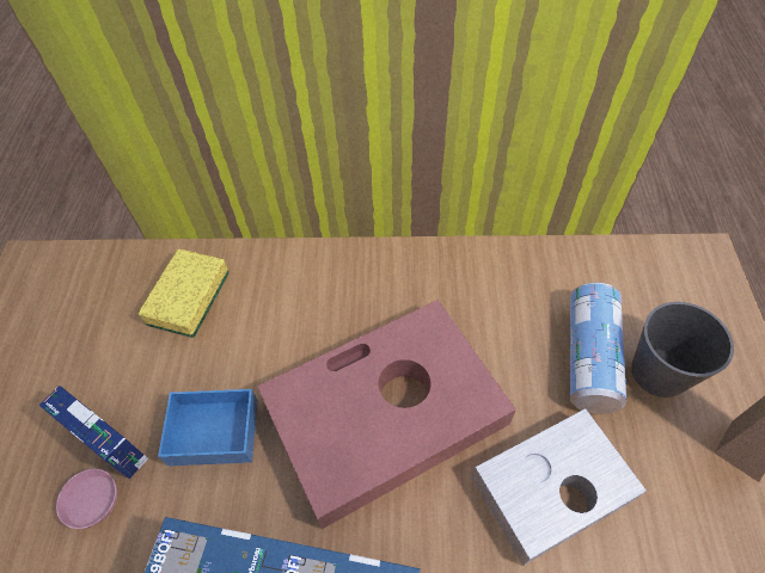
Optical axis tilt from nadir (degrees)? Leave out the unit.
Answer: 34
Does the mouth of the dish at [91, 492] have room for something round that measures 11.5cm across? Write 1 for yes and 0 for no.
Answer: 0
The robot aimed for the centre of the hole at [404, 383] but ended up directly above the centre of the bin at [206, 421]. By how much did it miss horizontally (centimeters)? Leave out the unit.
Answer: 20.0
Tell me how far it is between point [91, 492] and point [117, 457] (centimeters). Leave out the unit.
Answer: 6.1
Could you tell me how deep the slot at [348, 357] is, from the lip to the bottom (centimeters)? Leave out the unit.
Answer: 1.4
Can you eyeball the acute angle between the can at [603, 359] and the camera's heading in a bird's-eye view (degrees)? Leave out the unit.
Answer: 13
